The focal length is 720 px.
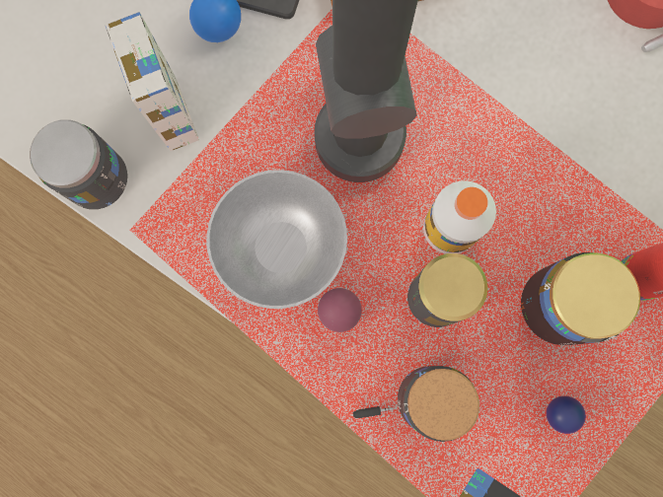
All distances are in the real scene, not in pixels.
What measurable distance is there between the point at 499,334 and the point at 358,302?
16.5 centimetres

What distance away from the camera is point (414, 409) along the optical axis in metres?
0.698

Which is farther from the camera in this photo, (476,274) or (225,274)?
(225,274)

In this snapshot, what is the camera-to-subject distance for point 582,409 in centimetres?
76.8

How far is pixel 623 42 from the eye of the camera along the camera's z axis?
0.868 metres

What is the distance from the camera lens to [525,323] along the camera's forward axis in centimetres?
81.5

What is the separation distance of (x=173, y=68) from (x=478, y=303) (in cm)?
46.1

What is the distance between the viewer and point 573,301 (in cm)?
70.3

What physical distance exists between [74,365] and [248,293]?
3.323 ft

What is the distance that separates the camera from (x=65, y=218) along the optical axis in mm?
1694

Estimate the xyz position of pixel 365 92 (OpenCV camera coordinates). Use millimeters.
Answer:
(29, -134, 622)

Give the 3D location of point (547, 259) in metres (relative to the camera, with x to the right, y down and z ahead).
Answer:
(0.243, 0.013, 0.827)

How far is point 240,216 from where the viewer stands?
2.674ft

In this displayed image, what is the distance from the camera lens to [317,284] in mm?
792

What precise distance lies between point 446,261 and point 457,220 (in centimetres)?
4.7

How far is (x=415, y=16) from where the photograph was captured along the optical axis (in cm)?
87.6

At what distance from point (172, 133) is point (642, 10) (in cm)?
55.2

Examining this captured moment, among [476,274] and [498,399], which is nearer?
[476,274]

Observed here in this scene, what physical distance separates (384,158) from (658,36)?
0.355 metres

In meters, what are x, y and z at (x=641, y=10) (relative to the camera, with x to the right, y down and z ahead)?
(0.352, -0.271, 0.838)
